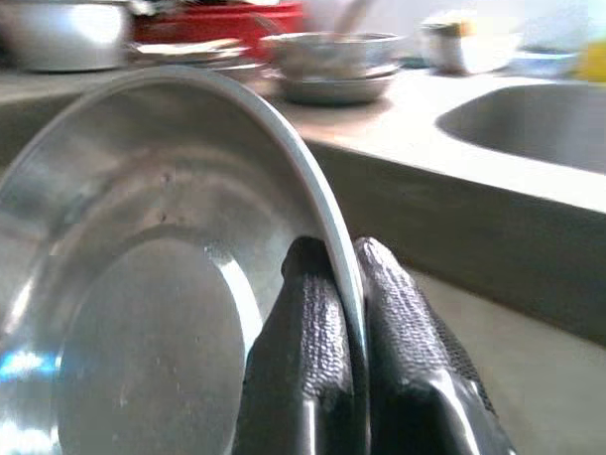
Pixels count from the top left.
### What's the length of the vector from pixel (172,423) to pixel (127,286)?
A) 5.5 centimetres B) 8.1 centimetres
A

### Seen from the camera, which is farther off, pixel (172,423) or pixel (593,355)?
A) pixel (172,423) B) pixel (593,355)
B

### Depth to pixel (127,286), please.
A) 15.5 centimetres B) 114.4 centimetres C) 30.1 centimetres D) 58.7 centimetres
A

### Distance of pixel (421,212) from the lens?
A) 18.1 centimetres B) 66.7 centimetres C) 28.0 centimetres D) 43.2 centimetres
C

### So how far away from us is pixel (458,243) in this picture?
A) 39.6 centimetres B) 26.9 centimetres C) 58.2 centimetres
B

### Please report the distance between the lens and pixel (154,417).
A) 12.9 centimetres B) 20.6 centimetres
A

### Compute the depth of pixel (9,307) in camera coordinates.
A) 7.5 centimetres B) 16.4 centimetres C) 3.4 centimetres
B

